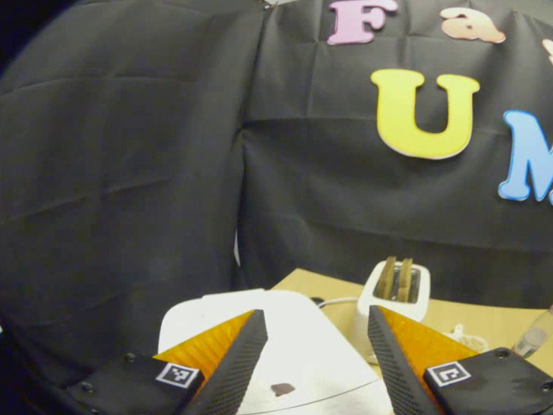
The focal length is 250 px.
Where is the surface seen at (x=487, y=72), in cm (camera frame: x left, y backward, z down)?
(-63.6, -41.1, -50.6)

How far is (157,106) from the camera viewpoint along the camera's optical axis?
681 millimetres

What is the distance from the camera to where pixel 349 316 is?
580 mm

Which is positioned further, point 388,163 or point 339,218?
point 339,218

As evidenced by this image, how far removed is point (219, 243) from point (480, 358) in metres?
0.99

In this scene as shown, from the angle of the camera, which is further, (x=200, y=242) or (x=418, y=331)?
(x=200, y=242)

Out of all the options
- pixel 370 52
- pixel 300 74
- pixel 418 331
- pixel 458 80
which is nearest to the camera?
pixel 418 331

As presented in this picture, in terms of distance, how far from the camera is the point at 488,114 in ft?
1.50

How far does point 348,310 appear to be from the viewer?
613mm

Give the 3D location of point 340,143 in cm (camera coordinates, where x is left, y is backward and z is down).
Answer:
(-20.7, -74.7, -24.1)

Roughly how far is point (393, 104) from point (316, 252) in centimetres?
65.2

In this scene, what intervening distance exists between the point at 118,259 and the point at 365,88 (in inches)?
41.72

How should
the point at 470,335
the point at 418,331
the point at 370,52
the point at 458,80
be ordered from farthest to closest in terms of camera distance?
1. the point at 370,52
2. the point at 458,80
3. the point at 470,335
4. the point at 418,331

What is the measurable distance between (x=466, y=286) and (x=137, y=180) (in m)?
1.19

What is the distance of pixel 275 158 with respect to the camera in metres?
0.90

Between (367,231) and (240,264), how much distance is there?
0.64 meters

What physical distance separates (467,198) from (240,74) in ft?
3.28

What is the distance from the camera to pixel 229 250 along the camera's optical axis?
1.03 m

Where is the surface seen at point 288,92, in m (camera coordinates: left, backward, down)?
(-0.028, -0.812, -0.495)

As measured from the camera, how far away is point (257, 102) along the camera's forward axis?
0.90 metres

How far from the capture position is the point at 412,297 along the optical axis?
390mm

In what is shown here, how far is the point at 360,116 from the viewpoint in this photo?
2.267 ft

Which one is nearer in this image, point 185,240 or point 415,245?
point 415,245
